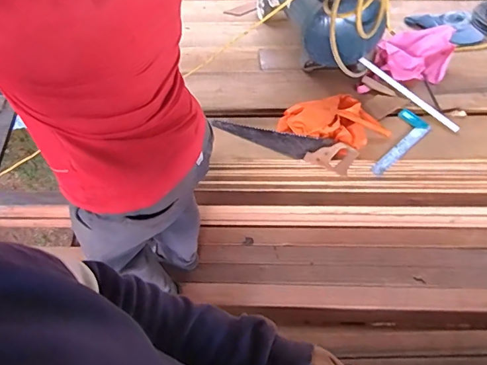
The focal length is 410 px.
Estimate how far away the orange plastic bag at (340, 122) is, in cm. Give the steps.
Edge pixels: (286, 110), (391, 135)
True span ~ 37.3 cm
Span in pixels = sqrt((391 - 286)**2 + (135 - 110)**2) = 108 px
Depth = focal length * true span / span in pixels = 410 * 37.3 / 108 = 141.6 cm
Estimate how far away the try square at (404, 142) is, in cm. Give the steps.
Edge pixels: (371, 171), (423, 119)
True span ~ 25.1 cm
Span in pixels = sqrt((423 - 371)**2 + (171 - 119)**2) = 74 px
Depth = focal length * true span / span in pixels = 410 * 25.1 / 74 = 139.1 cm
